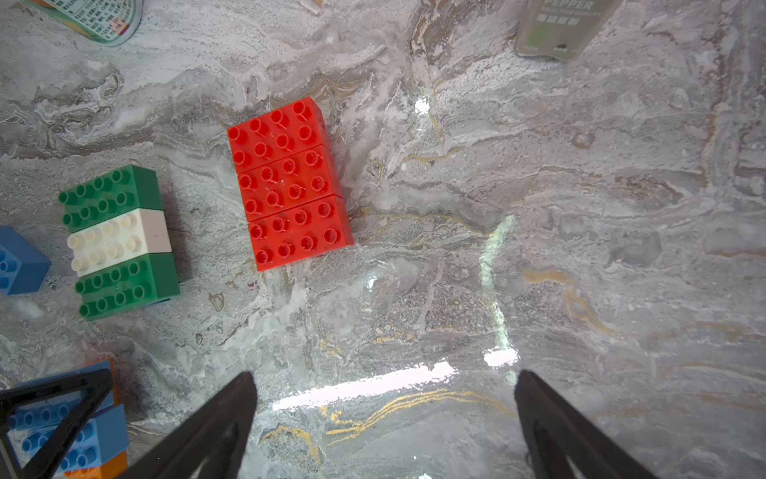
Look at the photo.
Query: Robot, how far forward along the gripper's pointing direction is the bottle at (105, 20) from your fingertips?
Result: 21.6 centimetres along the approach axis.
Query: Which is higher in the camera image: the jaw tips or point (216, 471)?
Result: In the camera image, the jaw tips appear higher than point (216, 471).
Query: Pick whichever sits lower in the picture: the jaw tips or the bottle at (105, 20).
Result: In the picture, the jaw tips appear lower than the bottle at (105, 20).
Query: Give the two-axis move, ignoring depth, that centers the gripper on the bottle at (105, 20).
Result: Shift 24.0 centimetres to the left and 13.7 centimetres up.
